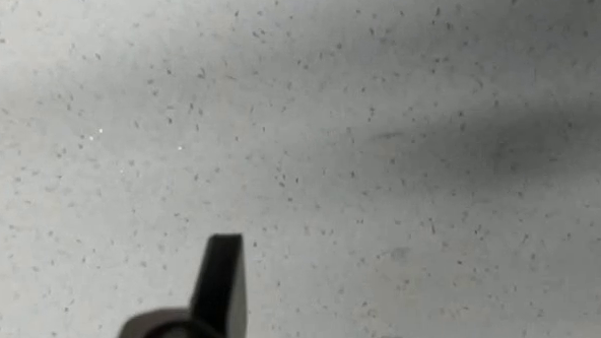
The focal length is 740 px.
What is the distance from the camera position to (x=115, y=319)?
43.8 cm

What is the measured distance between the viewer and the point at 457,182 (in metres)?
0.398

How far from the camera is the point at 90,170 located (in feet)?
1.305

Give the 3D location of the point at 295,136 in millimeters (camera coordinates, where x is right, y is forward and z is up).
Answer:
(-3, 388, 17)

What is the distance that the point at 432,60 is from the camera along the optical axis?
37.0 centimetres

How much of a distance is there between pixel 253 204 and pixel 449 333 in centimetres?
14.2

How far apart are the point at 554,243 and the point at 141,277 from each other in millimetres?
234

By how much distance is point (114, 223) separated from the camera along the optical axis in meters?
0.411

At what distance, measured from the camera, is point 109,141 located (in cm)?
39.1

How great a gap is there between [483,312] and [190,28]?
232 millimetres

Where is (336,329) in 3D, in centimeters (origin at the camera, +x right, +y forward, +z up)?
(2.1, 43.8, -9.5)

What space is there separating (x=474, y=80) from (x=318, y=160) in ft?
0.297

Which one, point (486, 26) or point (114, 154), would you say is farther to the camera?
point (114, 154)

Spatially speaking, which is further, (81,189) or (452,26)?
(81,189)

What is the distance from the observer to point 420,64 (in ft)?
1.219

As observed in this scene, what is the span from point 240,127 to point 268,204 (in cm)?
4.7

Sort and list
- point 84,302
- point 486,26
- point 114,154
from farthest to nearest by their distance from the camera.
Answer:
point 84,302 → point 114,154 → point 486,26

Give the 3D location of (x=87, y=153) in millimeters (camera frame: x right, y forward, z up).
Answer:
(-113, 394, 8)

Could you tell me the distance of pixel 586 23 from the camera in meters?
0.362

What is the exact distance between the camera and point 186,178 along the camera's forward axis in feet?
1.310

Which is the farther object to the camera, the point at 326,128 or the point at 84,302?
the point at 84,302

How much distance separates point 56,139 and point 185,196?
7.4 centimetres

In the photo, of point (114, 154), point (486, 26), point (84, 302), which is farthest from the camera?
point (84, 302)
